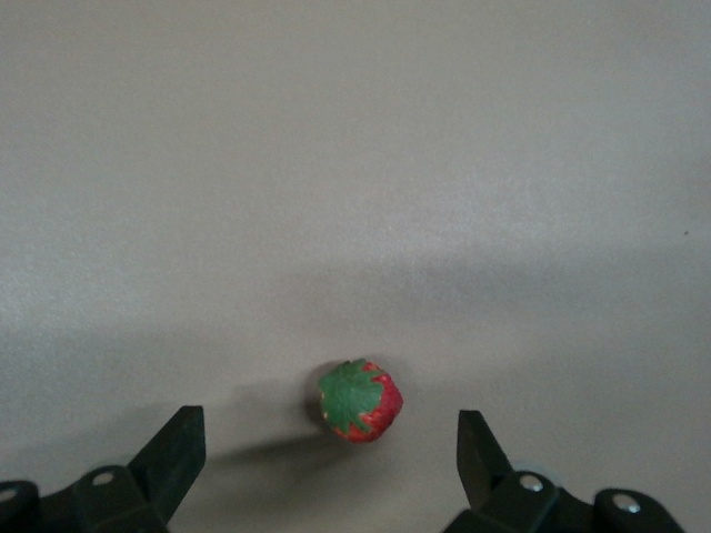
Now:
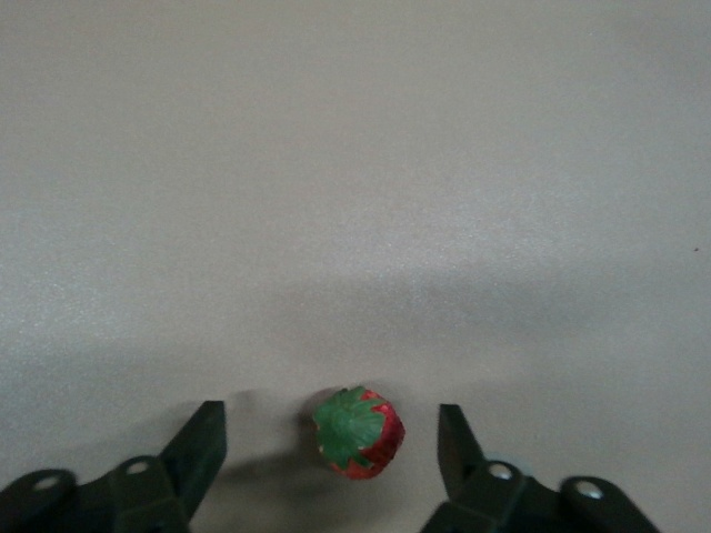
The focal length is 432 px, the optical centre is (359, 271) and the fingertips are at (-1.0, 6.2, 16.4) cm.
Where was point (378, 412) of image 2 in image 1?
[377, 382]
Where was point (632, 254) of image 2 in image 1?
[623, 237]
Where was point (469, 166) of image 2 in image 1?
[467, 152]
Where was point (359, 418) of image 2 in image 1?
[360, 387]
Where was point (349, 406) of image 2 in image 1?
[351, 377]
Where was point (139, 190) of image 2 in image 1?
[155, 176]
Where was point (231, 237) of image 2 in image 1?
[242, 220]
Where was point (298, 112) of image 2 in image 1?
[303, 101]
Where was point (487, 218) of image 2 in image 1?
[483, 202]
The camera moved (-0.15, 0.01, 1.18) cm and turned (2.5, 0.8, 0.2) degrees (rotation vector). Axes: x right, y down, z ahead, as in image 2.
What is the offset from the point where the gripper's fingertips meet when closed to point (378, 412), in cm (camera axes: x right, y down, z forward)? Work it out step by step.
Same point in image 1: (377, 382)
Lens distortion: small
Without the rotation = (377, 382) rotated by (-2.5, -0.8, -0.2) degrees = (372, 402)
Parallax in y = 402 - 412 = -10 px
Pixels from centre = 402 - 271 = 131 px
Depth = (focal length * move down - pixels from centre * move ahead) / parallax = (432 * 0.01 - 131 * 1.18) / (-10) = (4.32 - 154.58) / (-10) = -150.26 / (-10) = 15.0 cm
Right of the camera = (x - centre x) * depth / focal length = (378 - 359) * 15.0 / 432 = 0.7 cm
Down from the camera = (y - centre y) * depth / focal length = (412 - 271) * 15.0 / 432 = 4.9 cm
Offset = (right, down, depth) - fingertips = (0.7, 4.9, 15.0) - (-1.0, 6.2, 16.4) = (1.7, -1.3, -1.4) cm
Between the fingers? maybe
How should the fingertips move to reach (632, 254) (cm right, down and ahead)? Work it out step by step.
Same point in image 1: (623, 237)
Lens distortion: small
Without the rotation = (623, 237) rotated by (-2.5, -0.8, -0.2) degrees = (614, 255)
Parallax in x = 614 - 632 = -18 px
Pixels from centre = 614 - 359 = 255 px
Depth = (focal length * move right - pixels from centre * move ahead) / parallax = (432 * (-0.15) - 255 * 1.18) / (-18) = (-64.8 - 300.9) / (-18) = -365.7 / (-18) = 20.3 cm
Right of the camera ≈ 13.0 cm
Down from the camera ≈ -0.8 cm
Offset = (right, down, depth) - fingertips = (13.0, -0.8, 20.3) - (-1.0, 6.2, 16.4) = (14.0, -7.0, 3.9) cm
Between the fingers? no
